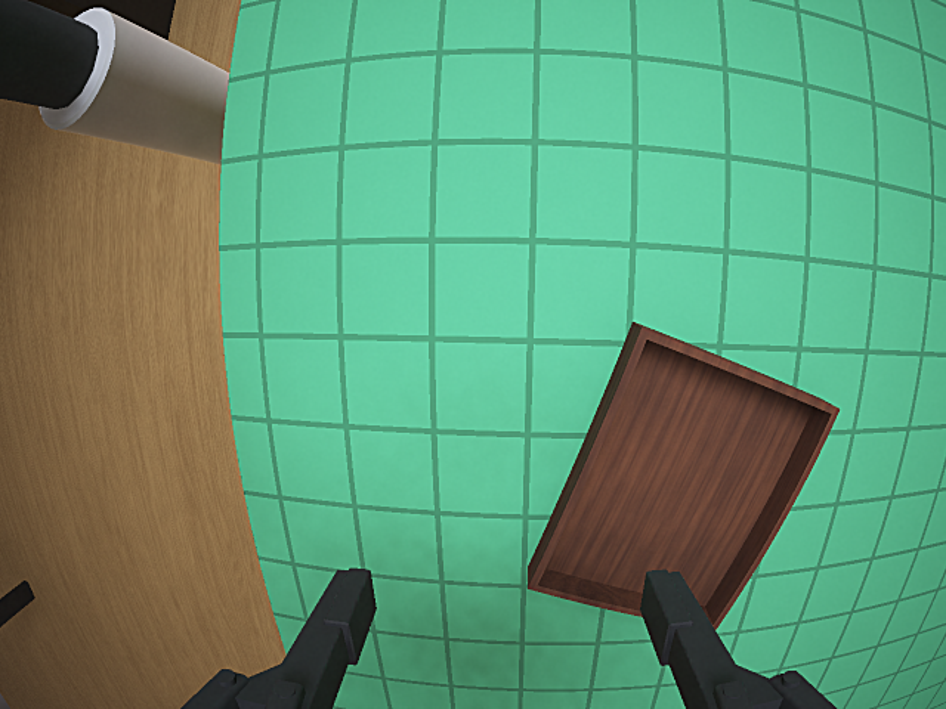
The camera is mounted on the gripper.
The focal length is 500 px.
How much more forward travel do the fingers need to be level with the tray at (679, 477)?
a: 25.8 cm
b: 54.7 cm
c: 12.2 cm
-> c
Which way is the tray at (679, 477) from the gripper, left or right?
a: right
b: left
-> a
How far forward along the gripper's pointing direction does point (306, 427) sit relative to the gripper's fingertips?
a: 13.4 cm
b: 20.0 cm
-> a
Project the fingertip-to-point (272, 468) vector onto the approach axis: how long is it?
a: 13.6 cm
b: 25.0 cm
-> a
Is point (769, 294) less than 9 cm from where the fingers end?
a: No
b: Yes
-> a
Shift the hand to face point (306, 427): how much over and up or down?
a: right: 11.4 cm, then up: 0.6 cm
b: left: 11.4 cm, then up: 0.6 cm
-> b
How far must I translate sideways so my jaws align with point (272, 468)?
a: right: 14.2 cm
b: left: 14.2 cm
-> b
